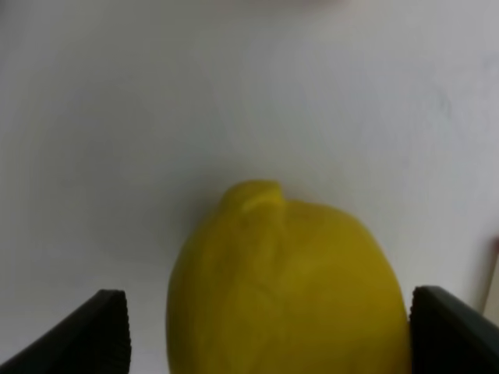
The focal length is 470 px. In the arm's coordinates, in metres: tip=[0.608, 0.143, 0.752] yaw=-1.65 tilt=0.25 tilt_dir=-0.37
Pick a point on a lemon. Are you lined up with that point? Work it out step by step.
Lemon: at (288, 289)
Going straight down, the gripper lands at: (266, 304)
Error right in the picture: about 0.002 m
Error up in the picture: about 0.015 m
Picture right, in the arm's axes = (cos(yaw), sin(yaw)) = (cos(-1.65), sin(-1.65)) = (-0.079, -0.997)
Picture up, in the arm's axes = (-sin(yaw), cos(yaw)) = (0.997, -0.079)
Move = error right * picture right + error up * picture up = 0.002 * (-0.079, -0.997) + 0.015 * (0.997, -0.079) = (0.015, -0.003) m
Goal = tip + move = (0.608, 0.143) + (0.015, -0.003) = (0.623, 0.140) m
Length of the move = sqrt(0.015^2 + (-0.003)^2) = 0.015 m
Lined up (within 0.02 m)? 0.015 < 0.02, so yes
